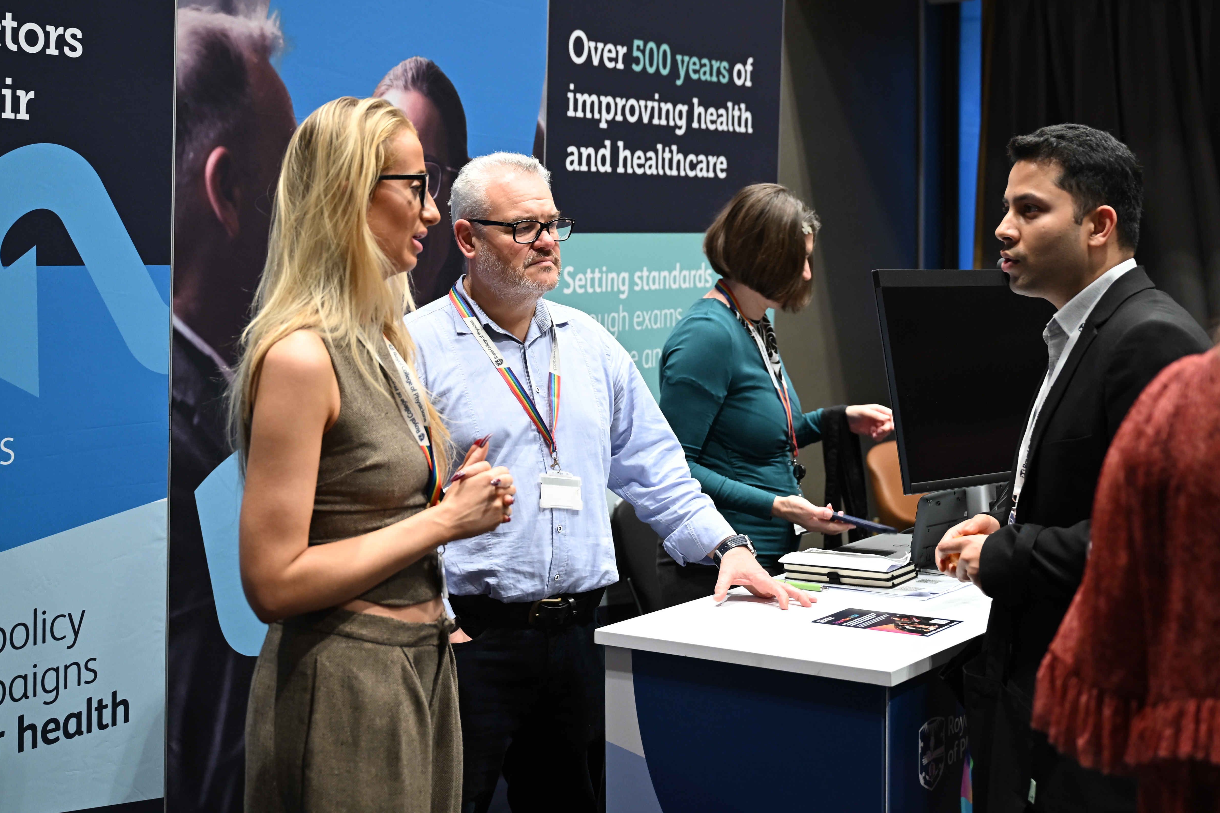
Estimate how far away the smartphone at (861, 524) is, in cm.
342.0
